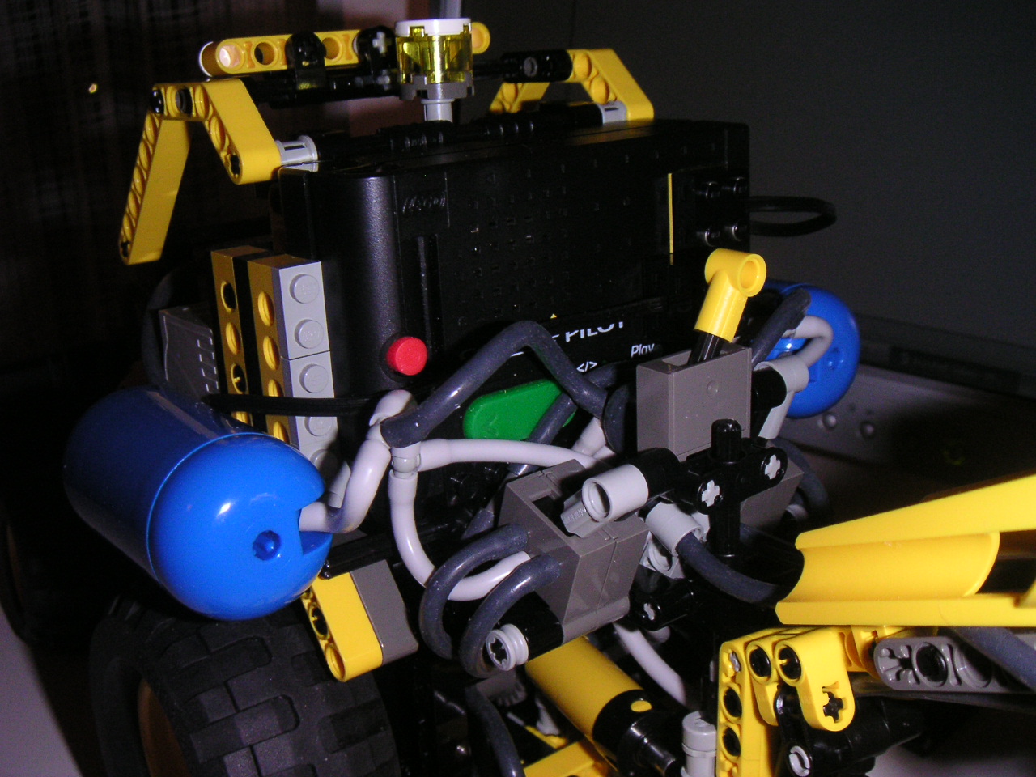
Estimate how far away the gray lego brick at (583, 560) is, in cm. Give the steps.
Endpoints: (541, 470), (622, 616)
Physical size ≈ 3.1 cm
Apparent size = √((622 − 541)² + (616 − 470)²) = 167 px
Focal length ≈ 1140 px
Distance from the camera = focal length × physical size / apparent size = 1140 × 3.1 / 167 = 21.2 cm
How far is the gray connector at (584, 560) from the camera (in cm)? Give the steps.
Endpoints: (542, 470), (623, 616)
Physical size ≈ 3.1 cm
Apparent size = √((623 − 542)² + (616 − 470)²) = 167 px
Distance from the camera = focal length × physical size / apparent size = 1140 × 3.1 / 167 = 21.2 cm
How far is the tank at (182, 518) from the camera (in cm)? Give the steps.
Endpoints: (93, 407), (307, 588)
Physical size ≈ 5.1 cm
Apparent size = √((307 − 93)² + (588 − 407)²) = 280 px
Distance from the camera = focal length × physical size / apparent size = 1140 × 5.1 / 280 = 20.8 cm
